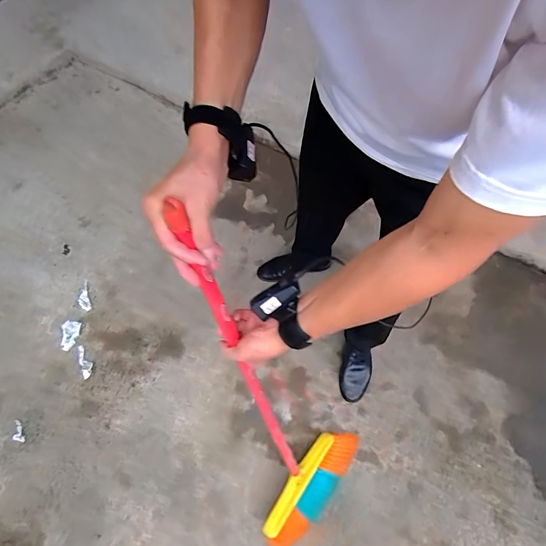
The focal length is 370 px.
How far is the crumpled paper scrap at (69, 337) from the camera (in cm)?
138.8
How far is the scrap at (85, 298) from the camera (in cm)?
146.5
